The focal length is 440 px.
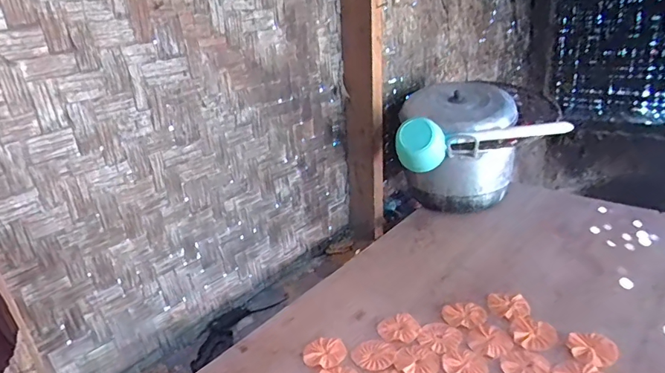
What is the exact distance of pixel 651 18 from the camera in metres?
1.761

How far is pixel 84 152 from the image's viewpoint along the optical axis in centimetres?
73.6

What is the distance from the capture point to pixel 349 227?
1.335 meters

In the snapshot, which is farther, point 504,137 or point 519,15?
point 519,15

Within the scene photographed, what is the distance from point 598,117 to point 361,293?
161.1cm

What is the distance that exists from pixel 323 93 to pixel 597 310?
29.58 inches

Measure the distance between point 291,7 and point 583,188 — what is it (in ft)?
5.952

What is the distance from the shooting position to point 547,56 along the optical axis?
2.084m

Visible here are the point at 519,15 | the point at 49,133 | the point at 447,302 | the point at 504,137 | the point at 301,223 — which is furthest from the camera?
the point at 519,15

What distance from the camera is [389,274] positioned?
999 millimetres

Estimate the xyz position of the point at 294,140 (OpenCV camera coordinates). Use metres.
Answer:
(-0.094, -0.114, 1.090)

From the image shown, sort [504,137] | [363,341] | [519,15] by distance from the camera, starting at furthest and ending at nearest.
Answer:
[519,15] → [504,137] → [363,341]

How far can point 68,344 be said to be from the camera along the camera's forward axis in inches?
31.28

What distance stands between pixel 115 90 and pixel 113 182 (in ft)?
0.531

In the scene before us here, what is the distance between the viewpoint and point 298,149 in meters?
1.110

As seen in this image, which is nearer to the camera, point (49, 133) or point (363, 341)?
point (49, 133)

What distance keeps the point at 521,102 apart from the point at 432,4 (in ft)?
1.339

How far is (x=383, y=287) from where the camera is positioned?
0.976 metres

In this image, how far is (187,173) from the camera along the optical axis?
2.918ft

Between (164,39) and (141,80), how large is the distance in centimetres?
8.4

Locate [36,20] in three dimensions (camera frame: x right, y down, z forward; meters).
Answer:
(-0.426, -0.239, 0.637)

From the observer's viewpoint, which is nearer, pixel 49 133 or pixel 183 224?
pixel 49 133

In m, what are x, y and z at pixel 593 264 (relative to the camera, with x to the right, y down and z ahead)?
(0.553, 0.167, 0.942)
